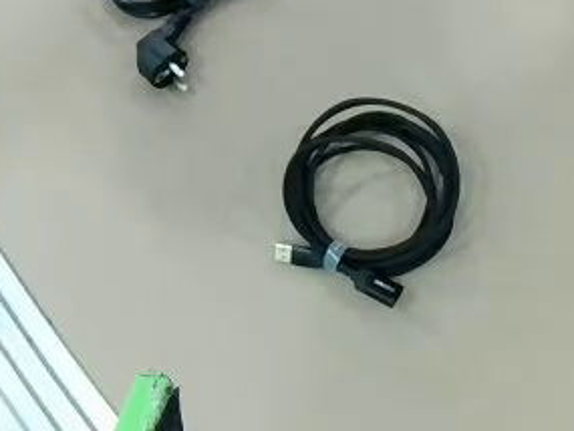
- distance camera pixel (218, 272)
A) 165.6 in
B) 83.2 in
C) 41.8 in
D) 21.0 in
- D) 21.0 in
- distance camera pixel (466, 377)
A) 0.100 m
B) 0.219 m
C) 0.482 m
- C) 0.482 m
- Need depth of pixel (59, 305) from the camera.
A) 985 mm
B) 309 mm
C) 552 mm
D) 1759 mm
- C) 552 mm
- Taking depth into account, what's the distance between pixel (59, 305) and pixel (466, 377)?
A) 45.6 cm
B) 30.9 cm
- B) 30.9 cm
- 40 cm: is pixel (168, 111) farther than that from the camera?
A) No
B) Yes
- B) Yes
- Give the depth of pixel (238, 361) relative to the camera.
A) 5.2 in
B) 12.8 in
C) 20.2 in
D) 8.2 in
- C) 20.2 in
